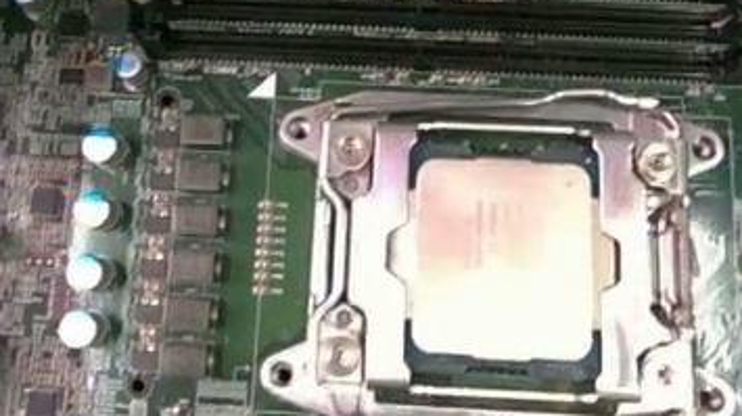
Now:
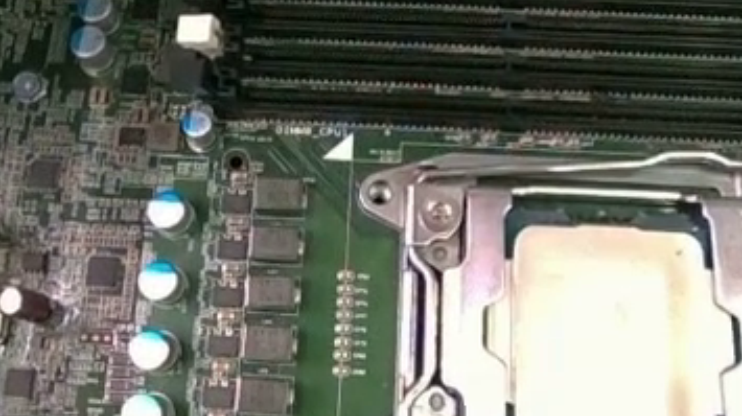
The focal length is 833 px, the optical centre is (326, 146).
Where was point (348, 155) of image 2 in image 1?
[270, 93]
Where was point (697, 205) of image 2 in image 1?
[588, 139]
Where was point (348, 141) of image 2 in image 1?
[270, 79]
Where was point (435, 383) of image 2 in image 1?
[343, 301]
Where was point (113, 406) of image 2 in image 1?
[55, 322]
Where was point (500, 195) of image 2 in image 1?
[407, 131]
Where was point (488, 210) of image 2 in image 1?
[395, 144]
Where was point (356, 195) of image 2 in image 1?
[277, 130]
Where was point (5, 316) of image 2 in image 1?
out of view
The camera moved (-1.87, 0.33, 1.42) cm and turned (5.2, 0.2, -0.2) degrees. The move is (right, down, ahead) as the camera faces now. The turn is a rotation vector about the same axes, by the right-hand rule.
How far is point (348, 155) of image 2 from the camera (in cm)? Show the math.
In image 1: (270, 93)
Lens distortion: small
Without the rotation = (270, 93) rotated by (-5.2, -0.2, 0.2) degrees = (267, 168)
Shift in x = 267 - 348 = -81 px
Pixels from centre = 267 - 326 = -59 px
Depth = (focal length * move right - pixels from centre * move ahead) / shift = (833 * (-1.87) - (-59) * 1.42) / (-81) = (-1557.71 - (-83.78)) / (-81) = -1473.93 / (-81) = 18.2 cm
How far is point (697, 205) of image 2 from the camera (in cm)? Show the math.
In image 1: (588, 139)
Lens distortion: small
Without the rotation = (588, 139) rotated by (-5.2, -0.2, 0.2) degrees = (586, 216)
Shift in x = 586 - 697 = -111 px
Pixels from centre = 586 - 326 = 260 px
Depth = (focal length * move right - pixels from centre * move ahead) / shift = (833 * (-1.87) - 260 * 1.42) / (-111) = (-1557.71 - 369.2) / (-111) = -1926.91 / (-111) = 17.4 cm
